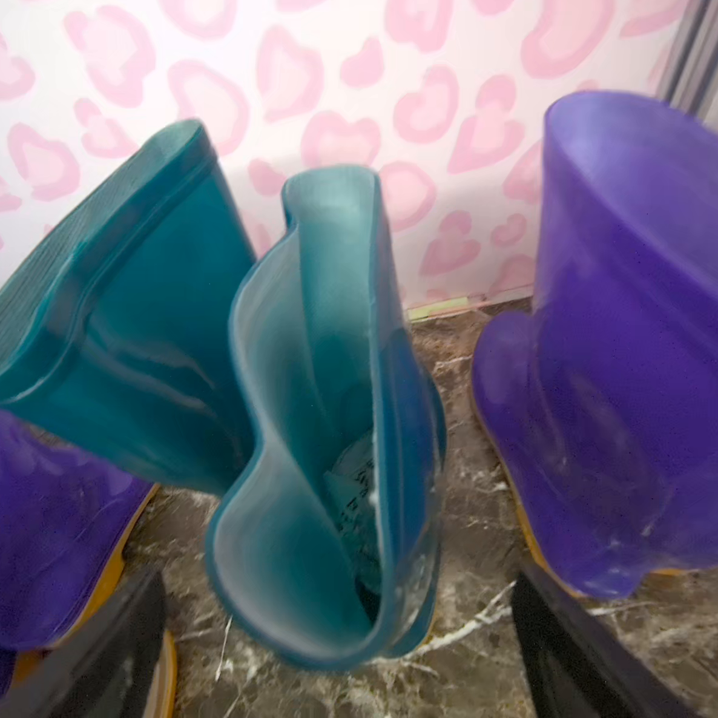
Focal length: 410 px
Question: If we only count the gripper's forward direction, how far is the glossy dark teal rubber boot at x=95, y=345 from the fingertips? Report lengths in centimeters. Just the number.
Answer: 9.0

Question: How far should you strafe to line up with the glossy dark teal rubber boot at x=95, y=345? Report lengths in centimeters.
Answer: 10.2 to the left

